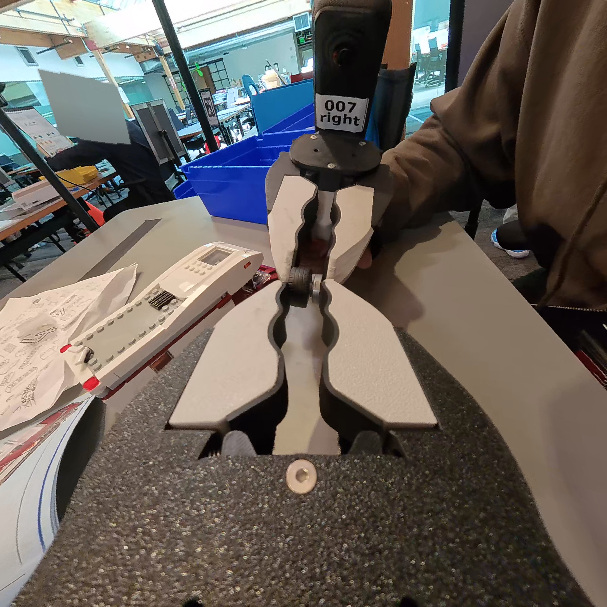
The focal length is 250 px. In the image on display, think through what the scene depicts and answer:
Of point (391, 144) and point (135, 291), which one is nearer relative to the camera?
point (135, 291)

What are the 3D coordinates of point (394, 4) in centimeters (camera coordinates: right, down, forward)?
(41.9, -137.7, 117.4)

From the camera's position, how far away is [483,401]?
17.6 cm

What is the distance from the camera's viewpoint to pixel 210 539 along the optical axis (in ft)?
0.137

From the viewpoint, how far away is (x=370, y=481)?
4.9 cm

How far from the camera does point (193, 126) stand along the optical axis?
369.7 cm

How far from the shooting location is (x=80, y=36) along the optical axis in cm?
470.1

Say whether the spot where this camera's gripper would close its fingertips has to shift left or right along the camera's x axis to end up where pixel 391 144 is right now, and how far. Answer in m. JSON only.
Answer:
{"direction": "right", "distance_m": 0.284}

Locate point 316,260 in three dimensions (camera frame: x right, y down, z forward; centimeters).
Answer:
(1.2, -4.0, 23.3)

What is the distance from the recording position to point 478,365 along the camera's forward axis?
0.195 m

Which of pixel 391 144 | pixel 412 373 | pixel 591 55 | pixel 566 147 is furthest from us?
pixel 391 144

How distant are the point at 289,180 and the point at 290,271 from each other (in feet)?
0.264

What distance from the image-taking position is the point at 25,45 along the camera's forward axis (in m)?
4.597

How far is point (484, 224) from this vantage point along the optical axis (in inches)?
63.61

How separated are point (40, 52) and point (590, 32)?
8264 millimetres

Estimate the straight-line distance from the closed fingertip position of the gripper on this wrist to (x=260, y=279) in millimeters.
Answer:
127

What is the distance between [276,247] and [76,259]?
580 millimetres

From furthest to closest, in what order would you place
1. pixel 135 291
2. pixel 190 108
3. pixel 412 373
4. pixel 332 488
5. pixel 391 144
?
pixel 190 108
pixel 391 144
pixel 135 291
pixel 412 373
pixel 332 488

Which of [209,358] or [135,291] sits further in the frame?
[135,291]

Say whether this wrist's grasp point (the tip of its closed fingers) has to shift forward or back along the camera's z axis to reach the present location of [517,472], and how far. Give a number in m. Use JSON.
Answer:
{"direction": "back", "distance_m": 0.090}

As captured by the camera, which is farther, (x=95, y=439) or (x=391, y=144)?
(x=391, y=144)

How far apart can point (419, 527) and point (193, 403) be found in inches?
2.19

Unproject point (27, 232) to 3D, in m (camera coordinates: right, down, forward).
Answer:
(-1.629, -0.418, 1.506)

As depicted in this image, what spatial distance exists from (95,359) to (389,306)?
24.4cm

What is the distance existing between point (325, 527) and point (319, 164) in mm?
208

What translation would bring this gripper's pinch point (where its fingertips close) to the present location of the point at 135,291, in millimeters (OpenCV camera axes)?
(-252, -9, 238)

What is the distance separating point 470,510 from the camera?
0.045 meters
